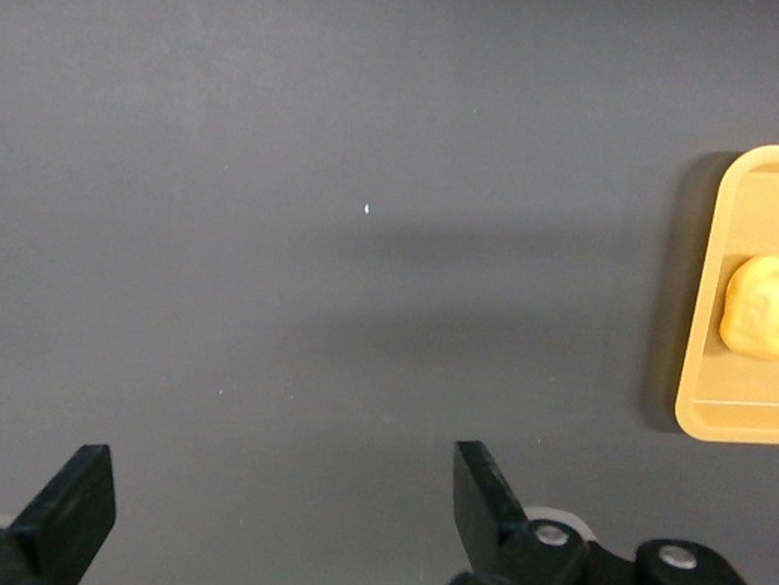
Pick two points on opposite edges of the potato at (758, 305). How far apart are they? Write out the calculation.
Actual size ≈ 8.7 cm
Edge pixels: (758, 256), (758, 358)
Apparent size = 358 - 256 = 102 px
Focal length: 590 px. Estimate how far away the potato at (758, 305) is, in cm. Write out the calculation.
Depth = focal length * actual size / apparent size = 590 * 8.7 / 102 = 50.3 cm
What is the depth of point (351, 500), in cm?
57.6
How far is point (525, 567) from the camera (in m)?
0.096
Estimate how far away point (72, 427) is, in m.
0.563
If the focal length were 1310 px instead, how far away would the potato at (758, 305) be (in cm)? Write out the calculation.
Depth = focal length * actual size / apparent size = 1310 * 8.7 / 102 = 111.7 cm
